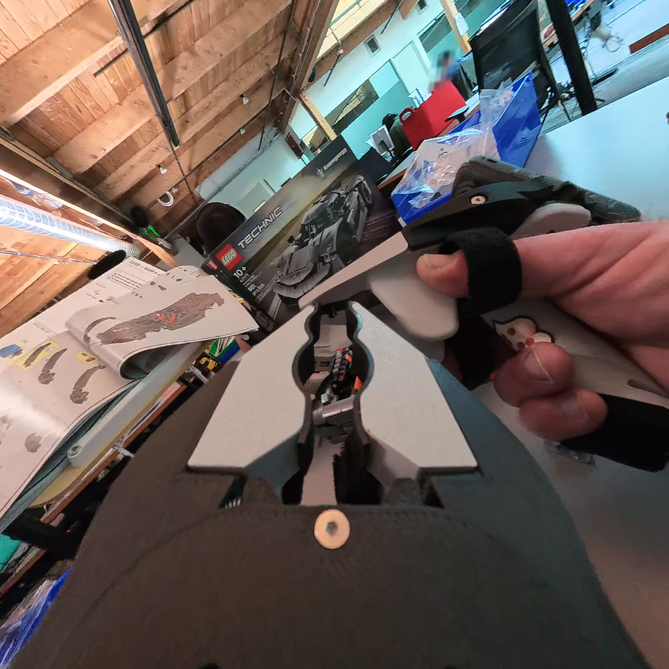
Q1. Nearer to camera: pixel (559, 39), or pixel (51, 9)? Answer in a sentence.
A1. Pixel (559, 39) is nearer the lens.

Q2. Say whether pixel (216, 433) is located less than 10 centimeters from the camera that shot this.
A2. Yep

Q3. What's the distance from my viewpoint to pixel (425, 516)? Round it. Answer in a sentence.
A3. The depth is 5 centimeters.

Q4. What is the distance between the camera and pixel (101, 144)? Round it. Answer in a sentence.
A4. I'd say 356 centimeters.

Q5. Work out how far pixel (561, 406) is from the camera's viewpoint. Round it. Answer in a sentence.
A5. I'd estimate 11 centimeters.

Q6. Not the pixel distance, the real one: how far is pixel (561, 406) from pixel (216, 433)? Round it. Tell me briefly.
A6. Around 13 centimeters.

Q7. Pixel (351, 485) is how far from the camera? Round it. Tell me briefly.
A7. Estimated at 26 centimeters.

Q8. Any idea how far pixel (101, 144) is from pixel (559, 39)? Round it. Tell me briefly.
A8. approx 474 centimeters

